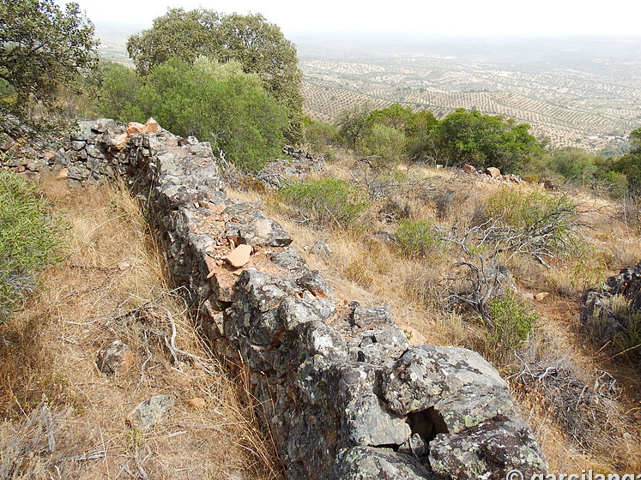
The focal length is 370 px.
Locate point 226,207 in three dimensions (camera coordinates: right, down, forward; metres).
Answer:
(-1.14, -0.39, 4.44)

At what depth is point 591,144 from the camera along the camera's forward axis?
60058mm

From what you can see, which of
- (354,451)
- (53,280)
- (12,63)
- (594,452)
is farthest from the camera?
(12,63)

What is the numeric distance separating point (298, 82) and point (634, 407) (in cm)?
1760

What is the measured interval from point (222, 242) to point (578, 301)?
4.59 meters

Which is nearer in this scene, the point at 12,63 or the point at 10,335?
the point at 10,335

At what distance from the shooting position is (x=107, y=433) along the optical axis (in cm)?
246

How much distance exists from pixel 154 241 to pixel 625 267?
7156 millimetres

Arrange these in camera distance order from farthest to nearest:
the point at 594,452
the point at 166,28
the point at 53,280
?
the point at 166,28 > the point at 53,280 > the point at 594,452

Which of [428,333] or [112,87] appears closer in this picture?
[428,333]

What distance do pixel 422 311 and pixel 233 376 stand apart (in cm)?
229

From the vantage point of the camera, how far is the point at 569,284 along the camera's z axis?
509cm

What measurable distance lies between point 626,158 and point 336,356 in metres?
21.7

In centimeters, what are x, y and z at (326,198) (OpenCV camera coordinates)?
(10, -73, 645)

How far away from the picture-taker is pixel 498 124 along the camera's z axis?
1637cm

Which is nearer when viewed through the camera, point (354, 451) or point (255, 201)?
point (354, 451)

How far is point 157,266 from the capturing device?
4.34 m

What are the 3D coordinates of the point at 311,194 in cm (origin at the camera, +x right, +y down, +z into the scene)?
(-17, -82, 653)

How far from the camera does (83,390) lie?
2751 mm

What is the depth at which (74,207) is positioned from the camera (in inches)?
216

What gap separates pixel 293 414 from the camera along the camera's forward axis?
7.76ft

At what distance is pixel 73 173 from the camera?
20.8 ft

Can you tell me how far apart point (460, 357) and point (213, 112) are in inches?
287
